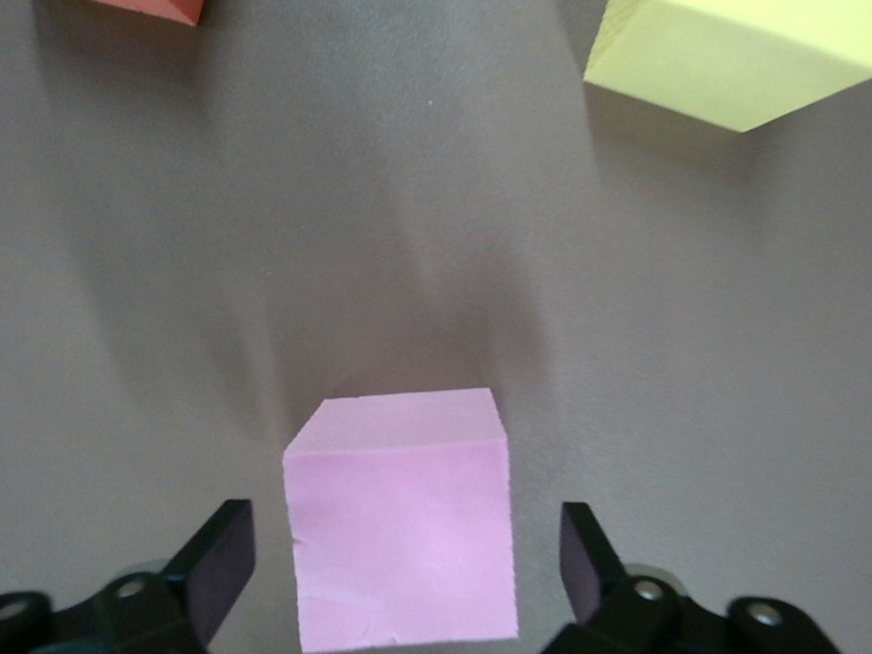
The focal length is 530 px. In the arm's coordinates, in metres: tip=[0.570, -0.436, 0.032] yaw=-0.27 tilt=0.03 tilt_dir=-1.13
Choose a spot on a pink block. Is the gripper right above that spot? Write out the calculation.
Pink block: at (402, 525)
Where the gripper would land: (407, 532)
Gap right in the picture ≈ 0.001 m
Gap up in the picture ≈ 0.017 m
Picture right, in the arm's axes = (cos(yaw), sin(yaw)) = (cos(-0.27), sin(-0.27)) = (0.964, -0.267)
Picture up, in the arm's axes = (-sin(yaw), cos(yaw)) = (0.267, 0.964)
Move = gap right × picture right + gap up × picture up = 0.001 × (0.964, -0.267) + 0.017 × (0.267, 0.964) = (0.006, 0.016) m
Goal = tip + move = (0.570, -0.436) + (0.006, 0.016) = (0.576, -0.420) m
Distance to move = √(0.006² + 0.016²) = 0.017 m
Lined up (within 0.02 m)? 0.017 < 0.02, so yes
